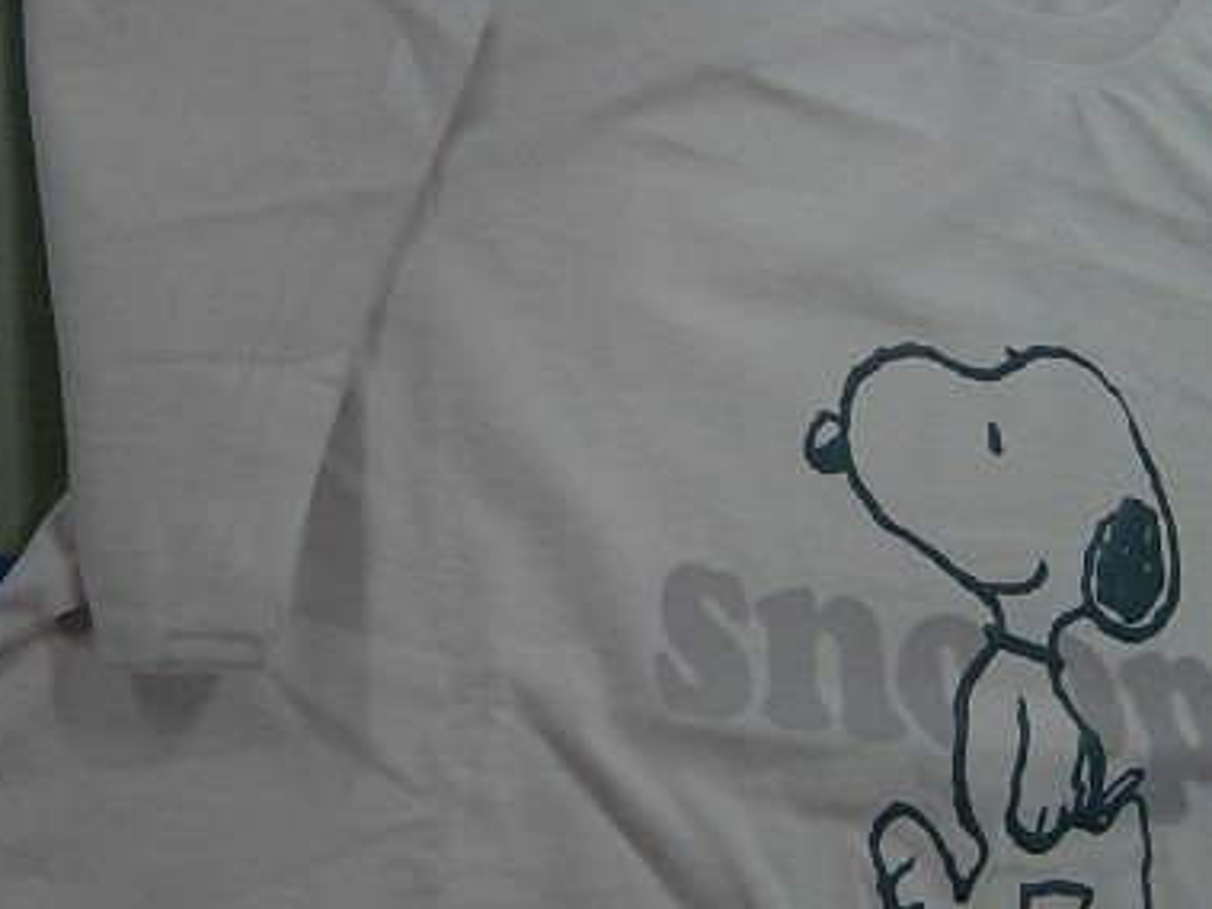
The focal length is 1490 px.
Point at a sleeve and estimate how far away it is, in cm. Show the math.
Pixel: (244, 65)
Edges: (41, 163), (442, 132)
Size in the image = √((442 - 41)² + (163 - 132)²) = 402 px
Real size ≈ 9.2 cm
Distance from the camera = focal length · real size / size in the image = 1490 · 9.2 / 402 = 34.1 cm
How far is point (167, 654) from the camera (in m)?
0.27
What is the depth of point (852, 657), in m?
0.36
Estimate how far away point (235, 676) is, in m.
0.29
